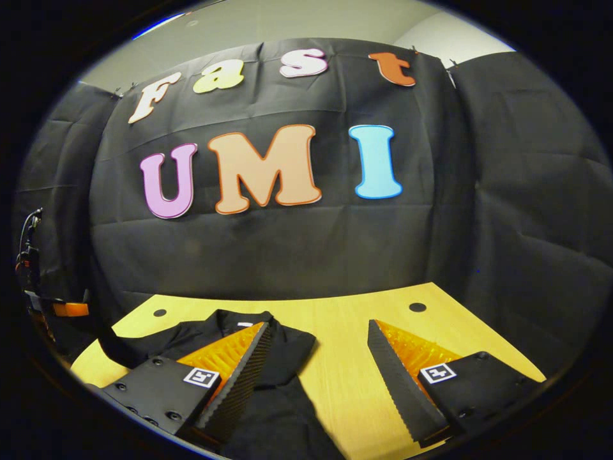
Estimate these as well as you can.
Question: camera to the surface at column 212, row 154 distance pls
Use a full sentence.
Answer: The z-distance from the camera to the surface at column 212, row 154 is 631 mm.

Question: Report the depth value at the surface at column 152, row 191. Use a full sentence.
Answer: The depth of the surface at column 152, row 191 is 652 mm.

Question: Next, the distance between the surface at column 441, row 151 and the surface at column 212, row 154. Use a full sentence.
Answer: In the real scene, the surface at column 441, row 151 and the surface at column 212, row 154 are separated by 808 mm, point to point.

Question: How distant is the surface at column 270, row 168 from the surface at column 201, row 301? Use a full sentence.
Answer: Measured point to point, the surface at column 201, row 301 and the surface at column 270, row 168 are 594 mm apart.

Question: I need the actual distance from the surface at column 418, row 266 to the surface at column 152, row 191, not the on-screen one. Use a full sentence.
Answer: The surface at column 152, row 191 lies at a distance from the surface at column 418, row 266 of about 1080 mm.

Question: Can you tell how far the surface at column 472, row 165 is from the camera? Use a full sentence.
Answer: From the viewpoint of this photo, the surface at column 472, row 165 is 620 mm away.

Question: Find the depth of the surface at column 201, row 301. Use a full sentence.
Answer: From the viewpoint of this photo, the surface at column 201, row 301 is 681 mm away.

